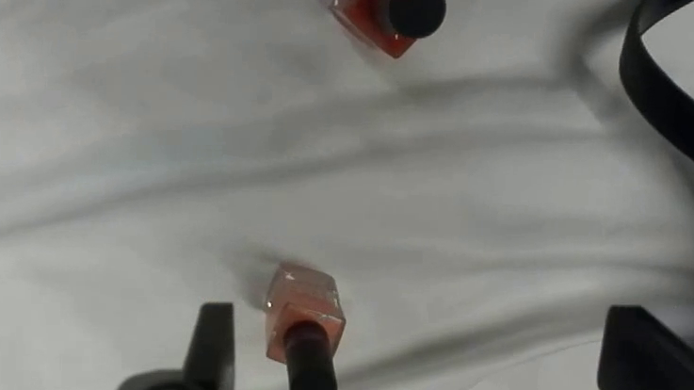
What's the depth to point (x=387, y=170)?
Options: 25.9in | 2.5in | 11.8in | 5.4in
11.8in
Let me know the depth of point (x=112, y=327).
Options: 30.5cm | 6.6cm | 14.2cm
30.5cm
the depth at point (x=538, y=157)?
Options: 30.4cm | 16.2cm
30.4cm
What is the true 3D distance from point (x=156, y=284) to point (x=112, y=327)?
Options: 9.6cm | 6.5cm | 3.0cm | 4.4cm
3.0cm
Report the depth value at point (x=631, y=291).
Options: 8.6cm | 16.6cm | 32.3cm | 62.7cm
32.3cm
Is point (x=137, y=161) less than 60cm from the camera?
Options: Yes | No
Yes
